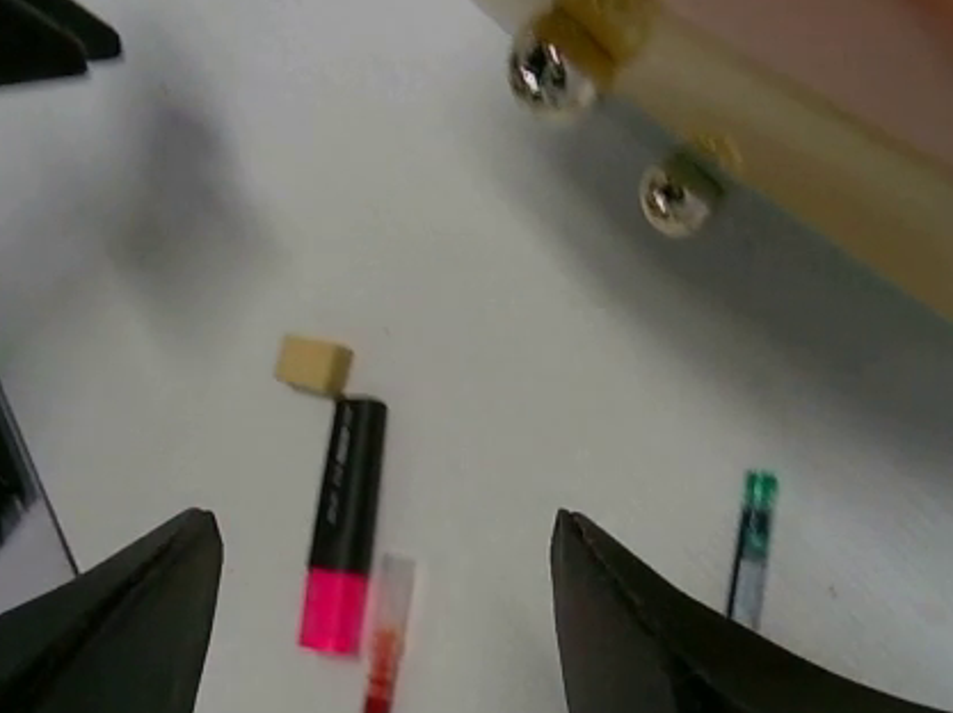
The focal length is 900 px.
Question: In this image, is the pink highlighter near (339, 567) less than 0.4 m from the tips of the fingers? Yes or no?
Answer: Yes

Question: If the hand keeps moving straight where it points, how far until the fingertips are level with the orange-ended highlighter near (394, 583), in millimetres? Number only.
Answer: 98

